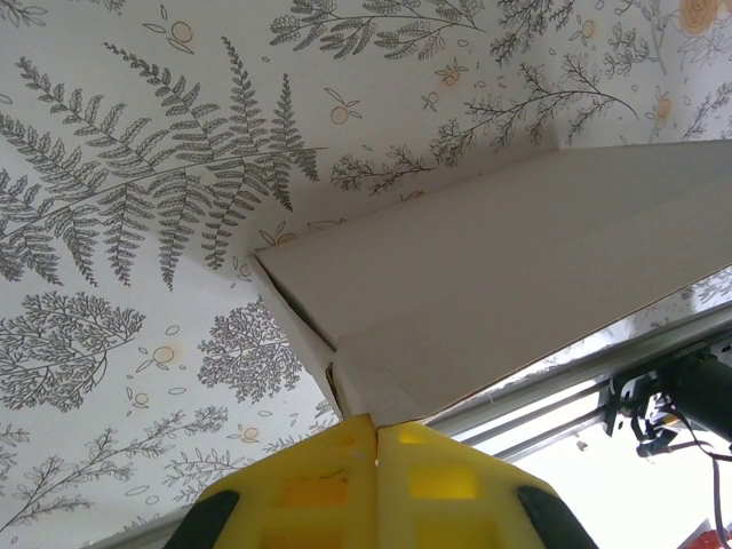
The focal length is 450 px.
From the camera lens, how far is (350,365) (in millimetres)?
109

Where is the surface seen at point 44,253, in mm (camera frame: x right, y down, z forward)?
(-134, -9, 181)

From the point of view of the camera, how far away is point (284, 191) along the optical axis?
21.4 centimetres

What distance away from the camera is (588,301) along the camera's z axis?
0.113 m

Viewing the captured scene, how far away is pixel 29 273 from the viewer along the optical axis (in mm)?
182

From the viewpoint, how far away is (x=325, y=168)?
219mm

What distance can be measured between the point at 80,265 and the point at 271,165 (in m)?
0.093

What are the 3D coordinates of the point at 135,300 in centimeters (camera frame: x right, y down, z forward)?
(-10.7, 1.1, 20.3)

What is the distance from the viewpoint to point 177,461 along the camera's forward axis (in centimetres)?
24.2

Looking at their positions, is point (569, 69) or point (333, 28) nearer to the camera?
point (333, 28)

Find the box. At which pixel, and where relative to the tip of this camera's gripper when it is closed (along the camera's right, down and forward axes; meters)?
(492, 276), offset (0.035, -0.034, 0.041)

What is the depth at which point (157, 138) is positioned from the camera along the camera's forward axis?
184 mm

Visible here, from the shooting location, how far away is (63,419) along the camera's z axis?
0.208 metres

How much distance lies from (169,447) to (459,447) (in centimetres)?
21.3

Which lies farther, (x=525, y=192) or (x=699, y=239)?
(x=525, y=192)

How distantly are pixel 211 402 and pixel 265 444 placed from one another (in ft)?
0.154

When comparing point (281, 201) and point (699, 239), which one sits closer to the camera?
point (699, 239)

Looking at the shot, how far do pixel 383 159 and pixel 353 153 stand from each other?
1.7 cm
